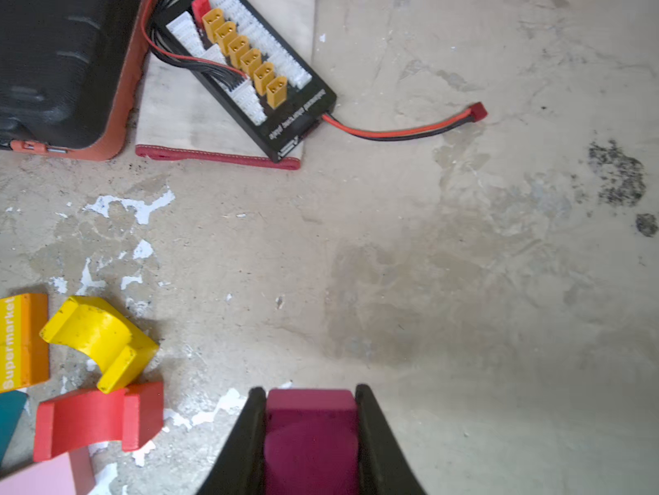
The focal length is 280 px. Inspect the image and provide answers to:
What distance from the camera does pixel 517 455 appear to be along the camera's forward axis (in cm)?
20.4

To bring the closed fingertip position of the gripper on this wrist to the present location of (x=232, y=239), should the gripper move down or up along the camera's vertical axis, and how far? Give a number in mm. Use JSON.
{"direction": "up", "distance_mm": 55}

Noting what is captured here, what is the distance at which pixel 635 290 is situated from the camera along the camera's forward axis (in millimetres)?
237

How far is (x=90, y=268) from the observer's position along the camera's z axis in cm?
19.5

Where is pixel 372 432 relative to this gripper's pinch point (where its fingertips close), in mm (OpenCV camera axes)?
(21, -5, -19)

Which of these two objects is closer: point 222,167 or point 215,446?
point 215,446

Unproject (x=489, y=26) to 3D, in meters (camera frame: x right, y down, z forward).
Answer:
(0.148, -0.195, 0.276)

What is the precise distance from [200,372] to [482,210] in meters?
0.245

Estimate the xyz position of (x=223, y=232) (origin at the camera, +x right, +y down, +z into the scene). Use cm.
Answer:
(-8.3, -1.1, 21.0)

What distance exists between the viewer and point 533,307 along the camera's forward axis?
226 millimetres

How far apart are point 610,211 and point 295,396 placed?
0.296 m

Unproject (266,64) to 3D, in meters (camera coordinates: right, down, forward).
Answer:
(-0.047, -0.127, 0.202)

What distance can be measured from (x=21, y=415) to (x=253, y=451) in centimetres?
23.0

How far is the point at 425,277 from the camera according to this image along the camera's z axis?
0.724 ft

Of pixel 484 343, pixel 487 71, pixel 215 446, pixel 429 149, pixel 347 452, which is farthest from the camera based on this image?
pixel 487 71

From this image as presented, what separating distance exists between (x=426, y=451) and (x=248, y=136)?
252 mm

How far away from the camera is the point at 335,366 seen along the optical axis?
0.201 m

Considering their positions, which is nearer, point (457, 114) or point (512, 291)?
point (512, 291)

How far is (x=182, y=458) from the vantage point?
18.0 cm

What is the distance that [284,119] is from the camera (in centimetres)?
20.6

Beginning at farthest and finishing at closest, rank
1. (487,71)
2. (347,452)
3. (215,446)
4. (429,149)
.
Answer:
(487,71) → (429,149) → (215,446) → (347,452)

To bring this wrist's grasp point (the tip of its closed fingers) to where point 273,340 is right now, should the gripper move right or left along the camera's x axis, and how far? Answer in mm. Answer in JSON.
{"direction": "left", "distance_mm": 32}

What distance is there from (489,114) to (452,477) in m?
0.266

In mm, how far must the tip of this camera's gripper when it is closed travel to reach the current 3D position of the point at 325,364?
110

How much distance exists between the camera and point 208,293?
7.90 inches

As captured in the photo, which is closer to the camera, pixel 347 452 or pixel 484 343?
pixel 347 452

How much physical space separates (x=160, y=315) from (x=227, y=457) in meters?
0.165
